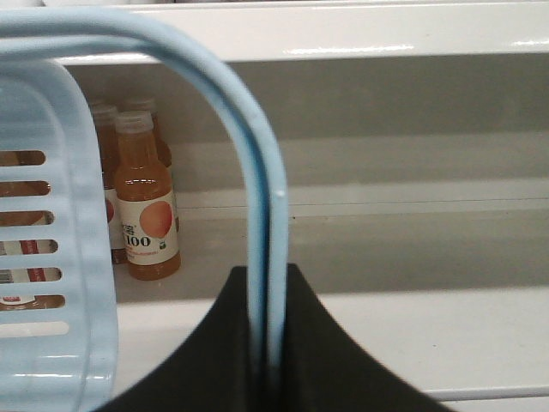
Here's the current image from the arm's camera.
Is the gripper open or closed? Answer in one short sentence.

Its dark fingers come together behind the pale blue handle, so it looks closed or nearly closed.

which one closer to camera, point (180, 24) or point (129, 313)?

point (180, 24)

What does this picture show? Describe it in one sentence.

A pale blue plastic basket with a curved handle is in front of a mostly empty white shelf that has orange-brown bottles with fruit on their labels at the left.

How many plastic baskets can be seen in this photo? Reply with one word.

One

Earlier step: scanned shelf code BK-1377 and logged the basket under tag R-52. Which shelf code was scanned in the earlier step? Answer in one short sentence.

The scanned shelf code was BK-1377.

